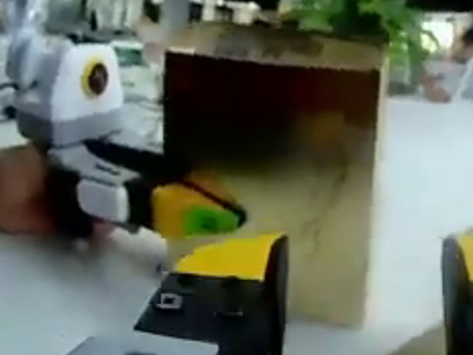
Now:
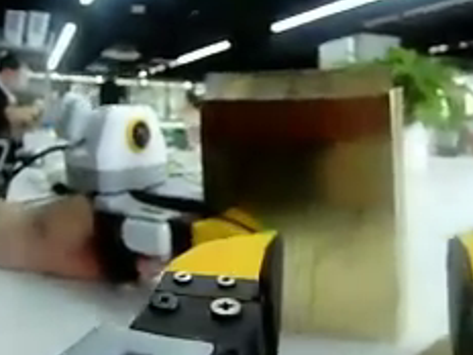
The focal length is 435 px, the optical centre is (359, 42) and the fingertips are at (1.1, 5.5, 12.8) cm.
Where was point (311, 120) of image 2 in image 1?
[289, 87]
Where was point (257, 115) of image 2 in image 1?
[231, 75]
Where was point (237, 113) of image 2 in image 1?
[208, 70]
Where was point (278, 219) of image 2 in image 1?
[244, 188]
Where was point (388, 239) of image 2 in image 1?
[363, 222]
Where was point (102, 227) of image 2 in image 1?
[55, 185]
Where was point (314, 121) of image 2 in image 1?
[293, 88]
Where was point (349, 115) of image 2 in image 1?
[332, 85]
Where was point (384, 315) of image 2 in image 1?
[353, 298]
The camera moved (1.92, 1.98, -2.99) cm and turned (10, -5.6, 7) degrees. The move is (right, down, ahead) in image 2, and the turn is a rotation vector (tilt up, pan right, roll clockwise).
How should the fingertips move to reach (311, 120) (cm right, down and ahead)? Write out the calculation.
Same point in image 1: (289, 87)
Lens distortion: small
Corrected for the turn = (289, 87) rotated by (-10, 5.6, -7) degrees = (341, 171)
Shift in y = 171 − 120 = 51 px
Pixels from centre = 171 − 42 = 129 px
Depth = (focal length × move down − pixels from centre × move ahead) / shift = (435 × 1.98 − 129 × (-2.99)) / 51 = (861.3 − (-385.71)) / 51 = 1247.01 / 51 = 24.5 cm
Right of the camera = (x − centre x) × depth / focal length = (311 − 359) × 24.5 / 435 = -2.7 cm
Down from the camera = (y − centre y) × depth / focal length = (120 − 42) × 24.5 / 435 = 4.4 cm
From the fingertips = (right, down, depth) − fingertips = (-2.7, 4.4, 24.5) − (1.1, 5.5, 12.8) = (-3.8, -1.1, 11.7) cm
If I closed now, would that point be between the fingertips? no
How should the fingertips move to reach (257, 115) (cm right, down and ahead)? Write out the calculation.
Same point in image 1: (231, 75)
Lens distortion: small
Corrected for the turn = (231, 75) rotated by (-10, 5.6, -7) degrees = (282, 164)
Shift in y = 164 − 115 = 49 px
Pixels from centre = 164 − 42 = 122 px
Depth = (focal length × move down − pixels from centre × move ahead) / shift = (435 × 1.98 − 122 × (-2.99)) / 49 = (861.3 − (-364.78)) / 49 = 1226.08 / 49 = 25.0 cm
Right of the camera = (x − centre x) × depth / focal length = (257 − 359) × 25.0 / 435 = -5.9 cm
Down from the camera = (y − centre y) × depth / focal length = (115 − 42) × 25.0 / 435 = 4.2 cm
From the fingertips = (right, down, depth) − fingertips = (-5.9, 4.2, 25.0) − (1.1, 5.5, 12.8) = (-7.0, -1.3, 12.2) cm
If I closed now, would that point be between the fingertips? no
